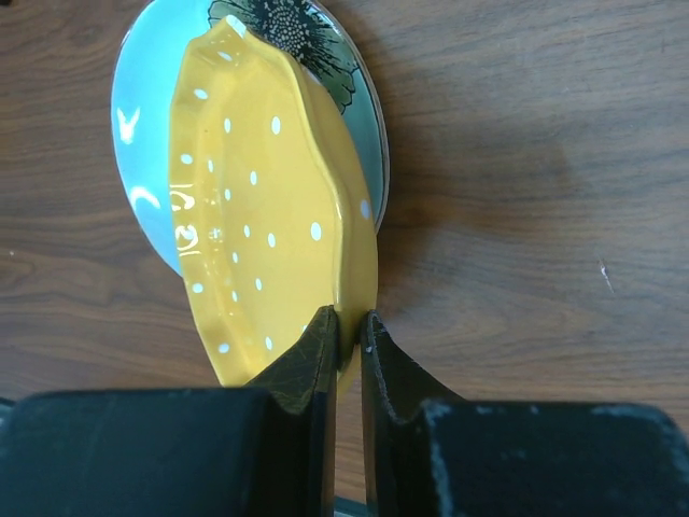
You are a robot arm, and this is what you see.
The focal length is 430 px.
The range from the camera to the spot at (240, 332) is 10 inches.
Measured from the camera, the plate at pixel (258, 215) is 8 inches away.
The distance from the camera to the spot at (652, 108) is 7 inches.
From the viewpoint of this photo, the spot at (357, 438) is 12 inches away.
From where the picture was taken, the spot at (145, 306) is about 14 inches away.
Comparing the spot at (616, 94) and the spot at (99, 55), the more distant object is the spot at (99, 55).
